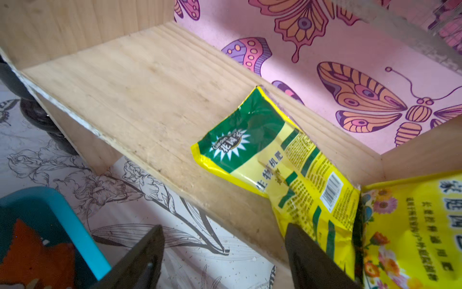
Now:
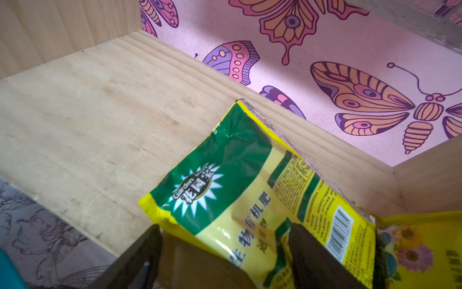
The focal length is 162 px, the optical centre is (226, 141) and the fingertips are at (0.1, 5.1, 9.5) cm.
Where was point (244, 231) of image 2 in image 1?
[266, 170]
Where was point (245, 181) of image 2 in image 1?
[265, 141]
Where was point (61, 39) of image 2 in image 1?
[117, 25]
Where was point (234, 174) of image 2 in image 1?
[257, 136]
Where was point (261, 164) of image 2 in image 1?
[276, 132]
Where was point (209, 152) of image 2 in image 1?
[236, 122]
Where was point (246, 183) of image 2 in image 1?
[266, 143]
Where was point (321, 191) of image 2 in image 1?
[319, 160]
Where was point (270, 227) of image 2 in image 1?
[282, 175]
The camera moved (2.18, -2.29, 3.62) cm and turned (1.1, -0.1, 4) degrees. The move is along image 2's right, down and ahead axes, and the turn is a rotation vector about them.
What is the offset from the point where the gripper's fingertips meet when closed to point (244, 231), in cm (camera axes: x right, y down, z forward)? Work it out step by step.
Same point in image 1: (266, 170)
Lens distortion: small
Without the rotation = (266, 170) rotated by (-1.1, 0.1, -4) degrees = (268, 170)
Shift in y = 170 - 231 = -61 px
Pixels from centre = 170 - 141 = 29 px
Depth = (focal length · move down - pixels from centre · move ahead) / shift = (162 · (-2.29) - 29 · 3.62) / (-61) = (-370.98 - 104.98) / (-61) = -475.96 / (-61) = 7.8 cm
Right of the camera ≈ 0.8 cm
Down from the camera ≈ 4.0 cm
From the fingertips = (right, down, depth) - fingertips = (0.8, 4.0, 7.8) - (0.1, 5.1, 9.5) = (0.7, -1.1, -1.7) cm
Between the fingers? maybe
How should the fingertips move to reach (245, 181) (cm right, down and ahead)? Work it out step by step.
Same point in image 1: (265, 141)
Lens distortion: small, but non-square pixels can throw off triangulation
Estimated depth ≈ 10.3 cm
Right of the camera ≈ 1.2 cm
Down from the camera ≈ 2.3 cm
From the fingertips = (right, down, depth) - fingertips = (1.2, 2.3, 10.3) - (0.1, 5.1, 9.5) = (1.1, -2.8, 0.8) cm
Between the fingers? no
